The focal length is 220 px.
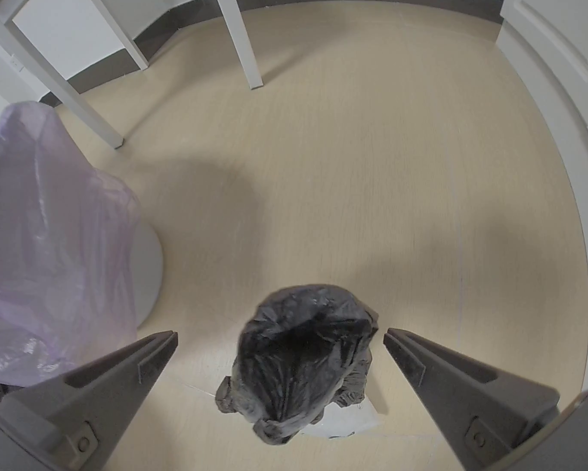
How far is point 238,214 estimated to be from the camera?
0.932 ft

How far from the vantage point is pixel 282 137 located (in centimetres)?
31.5

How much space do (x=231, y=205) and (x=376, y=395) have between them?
281 millimetres

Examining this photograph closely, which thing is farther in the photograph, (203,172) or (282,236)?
(203,172)

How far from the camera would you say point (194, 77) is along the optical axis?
422mm

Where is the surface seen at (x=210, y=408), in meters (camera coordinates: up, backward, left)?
(-0.200, -0.209, 0.092)

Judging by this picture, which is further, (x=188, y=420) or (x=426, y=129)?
(x=426, y=129)

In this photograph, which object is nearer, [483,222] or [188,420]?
[188,420]

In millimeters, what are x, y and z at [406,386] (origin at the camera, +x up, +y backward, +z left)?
(-156, -194, -118)

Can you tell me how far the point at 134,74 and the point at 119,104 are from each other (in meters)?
0.160

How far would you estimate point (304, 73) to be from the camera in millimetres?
361

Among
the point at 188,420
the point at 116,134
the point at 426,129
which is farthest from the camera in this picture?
the point at 116,134

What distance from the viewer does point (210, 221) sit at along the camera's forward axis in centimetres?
28.8

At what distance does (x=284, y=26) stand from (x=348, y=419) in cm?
78.7

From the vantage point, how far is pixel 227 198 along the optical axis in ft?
0.968

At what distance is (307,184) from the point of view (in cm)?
28.3

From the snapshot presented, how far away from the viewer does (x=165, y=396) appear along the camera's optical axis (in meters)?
0.217

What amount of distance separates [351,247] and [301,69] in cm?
35.9

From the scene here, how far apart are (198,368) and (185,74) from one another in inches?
24.19

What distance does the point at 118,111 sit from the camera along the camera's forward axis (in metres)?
0.444

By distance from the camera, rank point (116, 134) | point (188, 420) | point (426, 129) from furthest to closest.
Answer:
1. point (116, 134)
2. point (426, 129)
3. point (188, 420)

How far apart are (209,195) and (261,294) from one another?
0.516 feet

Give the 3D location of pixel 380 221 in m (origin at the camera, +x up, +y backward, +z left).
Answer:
(0.016, -0.254, -0.102)
